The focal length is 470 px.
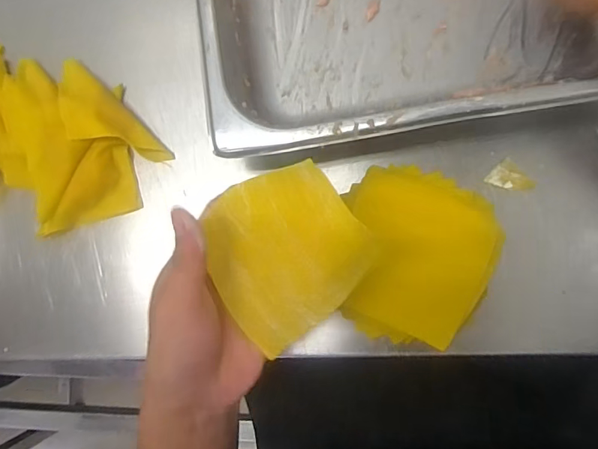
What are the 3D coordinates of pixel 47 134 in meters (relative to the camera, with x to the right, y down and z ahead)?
(-0.204, -0.073, 0.377)

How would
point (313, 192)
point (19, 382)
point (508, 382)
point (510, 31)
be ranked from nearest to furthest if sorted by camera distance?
point (313, 192) < point (510, 31) < point (508, 382) < point (19, 382)

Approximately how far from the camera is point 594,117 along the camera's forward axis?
35.8 cm

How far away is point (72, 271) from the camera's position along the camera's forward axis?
1.274 ft

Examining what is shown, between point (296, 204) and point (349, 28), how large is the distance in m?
0.19

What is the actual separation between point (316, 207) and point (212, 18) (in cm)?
17.1

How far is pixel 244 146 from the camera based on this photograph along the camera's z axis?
1.059ft

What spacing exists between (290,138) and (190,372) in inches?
6.31

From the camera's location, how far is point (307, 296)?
270 millimetres

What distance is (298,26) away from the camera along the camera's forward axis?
38.7 cm

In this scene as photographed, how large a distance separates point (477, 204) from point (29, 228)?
35.9 cm

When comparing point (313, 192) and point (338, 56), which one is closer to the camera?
point (313, 192)

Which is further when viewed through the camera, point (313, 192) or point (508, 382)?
point (508, 382)

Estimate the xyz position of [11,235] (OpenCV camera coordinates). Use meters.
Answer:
(-0.244, 0.009, 0.394)

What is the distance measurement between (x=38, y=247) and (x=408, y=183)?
306 mm

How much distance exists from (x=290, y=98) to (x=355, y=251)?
0.567 feet

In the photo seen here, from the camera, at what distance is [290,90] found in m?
0.38

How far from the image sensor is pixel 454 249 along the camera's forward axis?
336 millimetres

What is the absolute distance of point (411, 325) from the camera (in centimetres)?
33.9

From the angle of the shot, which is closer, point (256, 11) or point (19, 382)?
point (256, 11)

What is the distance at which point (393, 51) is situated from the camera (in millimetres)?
377

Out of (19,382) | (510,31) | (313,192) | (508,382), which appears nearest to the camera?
(313,192)

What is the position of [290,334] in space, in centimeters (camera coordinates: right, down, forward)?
(-0.6, 6.7, 28.6)
